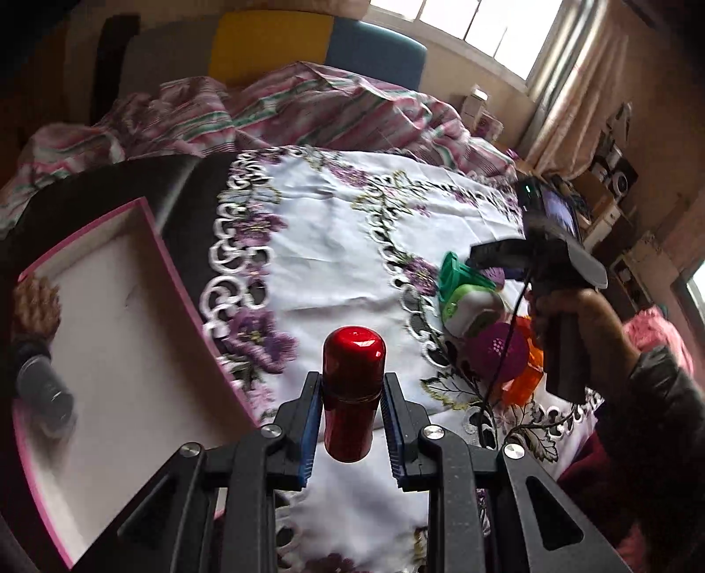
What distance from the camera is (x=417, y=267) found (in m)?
0.301

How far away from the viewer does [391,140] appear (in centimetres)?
51.1

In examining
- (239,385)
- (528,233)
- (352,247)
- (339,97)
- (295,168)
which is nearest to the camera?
(239,385)

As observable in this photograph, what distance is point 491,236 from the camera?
1.340 feet

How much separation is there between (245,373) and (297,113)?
0.603 meters

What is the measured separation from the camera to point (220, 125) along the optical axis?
449mm

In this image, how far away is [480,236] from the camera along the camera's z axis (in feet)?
1.302

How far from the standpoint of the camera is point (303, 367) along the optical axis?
0.193 meters

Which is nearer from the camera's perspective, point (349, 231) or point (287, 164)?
point (349, 231)

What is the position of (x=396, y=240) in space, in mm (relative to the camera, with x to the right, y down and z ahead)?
(57, -83, 323)

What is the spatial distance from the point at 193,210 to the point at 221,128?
1.159ft

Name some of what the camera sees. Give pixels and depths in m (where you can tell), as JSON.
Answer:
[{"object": "pink-rimmed white tray", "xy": [110, 334]}, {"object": "glossy red bottle", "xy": [352, 388], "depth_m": 0.101}, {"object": "white embroidered tablecloth", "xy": [334, 264], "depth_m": 0.267}, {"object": "dark cylinder", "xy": [42, 383]}]

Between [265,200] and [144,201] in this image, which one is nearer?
[144,201]

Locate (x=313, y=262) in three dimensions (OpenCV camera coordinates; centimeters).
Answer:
(-3.5, -4.4, 26.0)

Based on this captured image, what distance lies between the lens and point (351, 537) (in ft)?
0.418

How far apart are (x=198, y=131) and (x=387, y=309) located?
0.556m

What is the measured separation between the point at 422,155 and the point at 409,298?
1.420ft

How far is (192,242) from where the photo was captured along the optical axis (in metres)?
0.235
